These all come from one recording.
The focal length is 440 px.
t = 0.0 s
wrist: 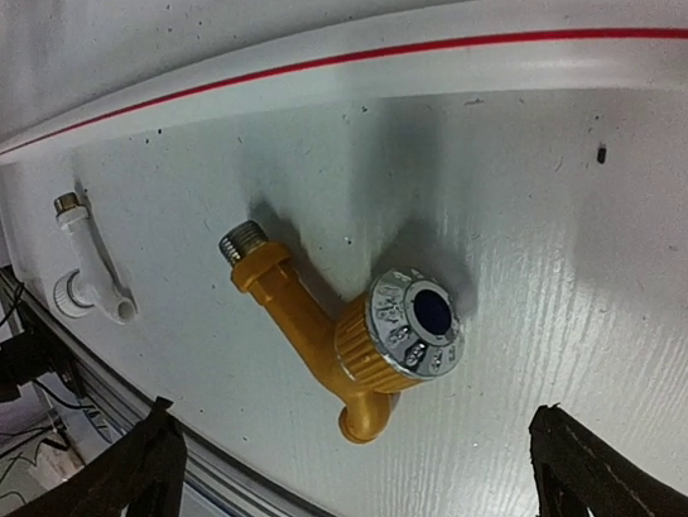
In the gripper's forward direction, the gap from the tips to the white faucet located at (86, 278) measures 18.0 centimetres.
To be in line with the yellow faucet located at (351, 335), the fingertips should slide 0.3 centimetres to the left.
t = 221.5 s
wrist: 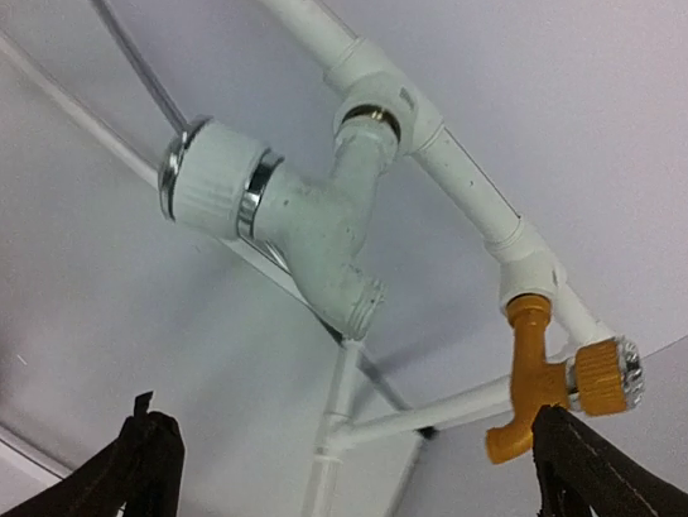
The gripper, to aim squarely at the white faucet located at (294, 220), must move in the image up.
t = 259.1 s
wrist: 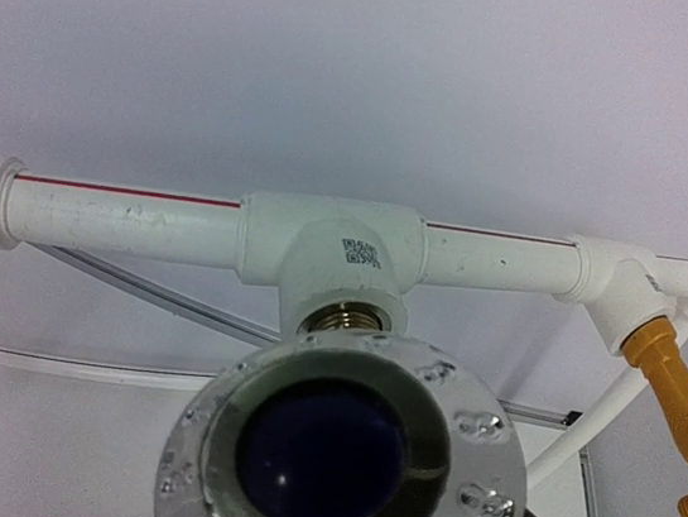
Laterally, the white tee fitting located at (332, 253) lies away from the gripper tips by 0.9 centimetres to the left.
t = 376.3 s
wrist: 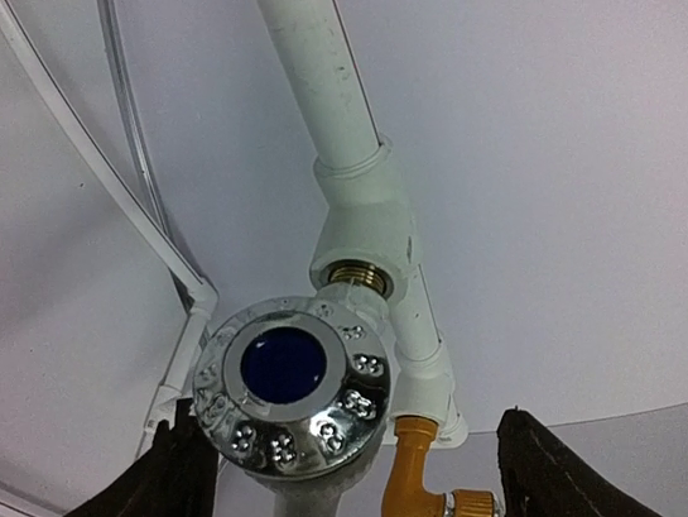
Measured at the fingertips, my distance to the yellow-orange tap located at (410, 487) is 16.4 centimetres.
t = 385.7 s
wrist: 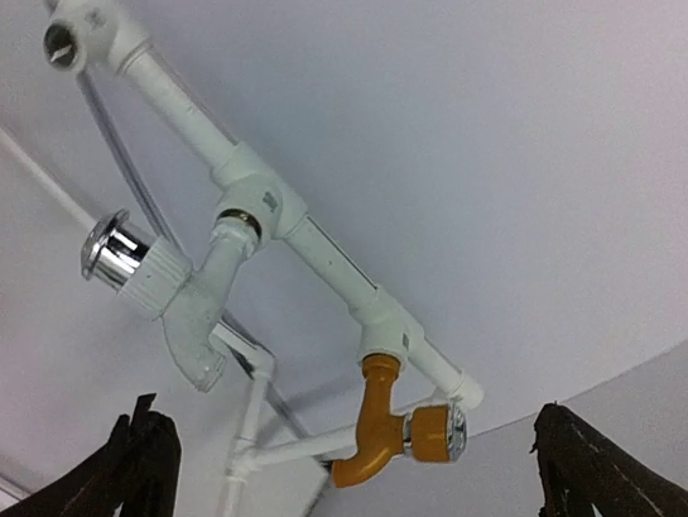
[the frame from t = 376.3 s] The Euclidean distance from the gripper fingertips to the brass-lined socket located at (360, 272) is 7.4 centimetres.
